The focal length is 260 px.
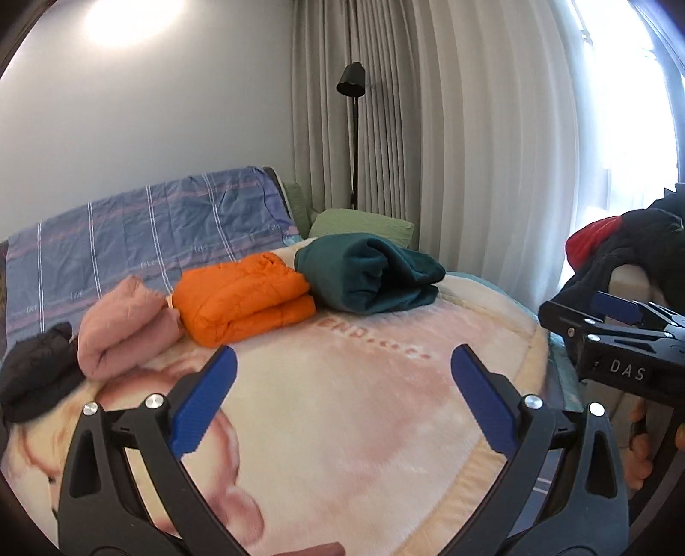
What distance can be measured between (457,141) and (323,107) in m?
0.796

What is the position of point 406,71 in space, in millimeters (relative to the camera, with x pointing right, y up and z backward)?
(296, 924, -926)

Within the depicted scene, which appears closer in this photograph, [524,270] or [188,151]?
[524,270]

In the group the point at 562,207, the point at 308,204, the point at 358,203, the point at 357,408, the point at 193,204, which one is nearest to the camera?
the point at 357,408

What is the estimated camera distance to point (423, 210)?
1095mm

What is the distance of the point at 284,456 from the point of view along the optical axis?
21.8cm

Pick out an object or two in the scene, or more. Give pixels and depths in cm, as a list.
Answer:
- blanket (342, 427): 25.1 cm

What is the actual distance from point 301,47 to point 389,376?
1.922 m

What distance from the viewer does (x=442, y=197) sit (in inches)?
41.22

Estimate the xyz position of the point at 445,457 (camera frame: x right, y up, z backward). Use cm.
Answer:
(10.3, -18.9, -20.2)

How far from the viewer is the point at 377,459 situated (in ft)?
0.692

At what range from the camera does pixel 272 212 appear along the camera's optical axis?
1.218 meters

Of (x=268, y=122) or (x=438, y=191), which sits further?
(x=268, y=122)

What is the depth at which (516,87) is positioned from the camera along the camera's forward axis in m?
0.642

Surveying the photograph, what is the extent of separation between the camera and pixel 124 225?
79.3 centimetres

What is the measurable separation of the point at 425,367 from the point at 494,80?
3.506 feet

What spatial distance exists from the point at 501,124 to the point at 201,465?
1230mm

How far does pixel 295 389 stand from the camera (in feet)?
1.000
